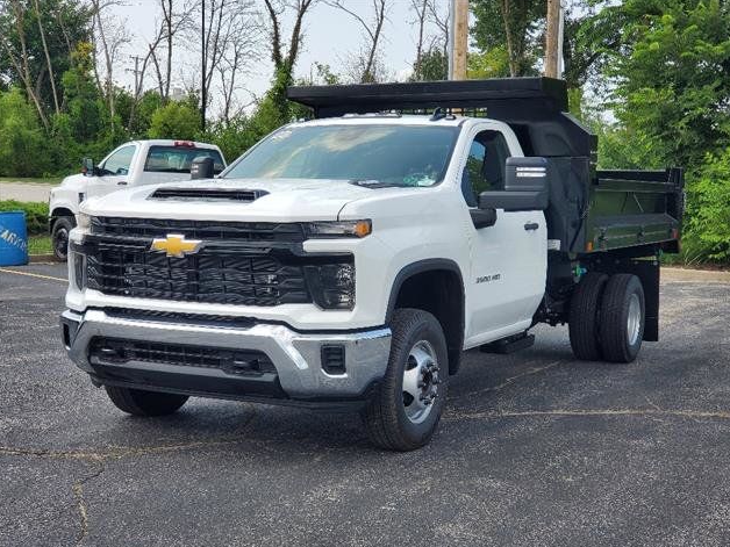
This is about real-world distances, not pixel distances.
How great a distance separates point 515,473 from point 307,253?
166 centimetres

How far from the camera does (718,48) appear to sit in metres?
18.7

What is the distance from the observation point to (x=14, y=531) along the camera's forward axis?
4.74 m

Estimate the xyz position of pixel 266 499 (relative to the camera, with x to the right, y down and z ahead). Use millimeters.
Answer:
(-491, 1133, 5206)

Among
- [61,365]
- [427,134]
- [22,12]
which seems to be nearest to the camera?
[427,134]

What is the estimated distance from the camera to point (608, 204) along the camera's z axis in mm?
8733

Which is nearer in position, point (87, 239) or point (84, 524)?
point (84, 524)

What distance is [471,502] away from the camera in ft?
17.0

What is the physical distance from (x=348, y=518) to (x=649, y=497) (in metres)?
1.56

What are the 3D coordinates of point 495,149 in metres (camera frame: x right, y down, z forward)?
(0.95, -0.90, 7.55)

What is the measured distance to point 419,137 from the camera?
7111mm

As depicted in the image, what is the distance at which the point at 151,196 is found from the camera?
604 centimetres

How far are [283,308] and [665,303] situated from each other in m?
9.56

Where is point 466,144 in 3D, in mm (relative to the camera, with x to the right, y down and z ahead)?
(689, -874, 7051)

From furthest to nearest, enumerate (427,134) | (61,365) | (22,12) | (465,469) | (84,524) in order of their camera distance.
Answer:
(22,12) → (61,365) → (427,134) → (465,469) → (84,524)

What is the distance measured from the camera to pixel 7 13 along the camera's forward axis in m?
65.1

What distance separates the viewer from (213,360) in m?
5.68

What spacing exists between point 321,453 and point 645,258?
510 cm

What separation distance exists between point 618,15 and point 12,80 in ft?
199

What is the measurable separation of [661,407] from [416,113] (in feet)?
10.1

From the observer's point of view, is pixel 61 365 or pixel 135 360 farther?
pixel 61 365

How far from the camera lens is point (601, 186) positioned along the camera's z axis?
8515 millimetres
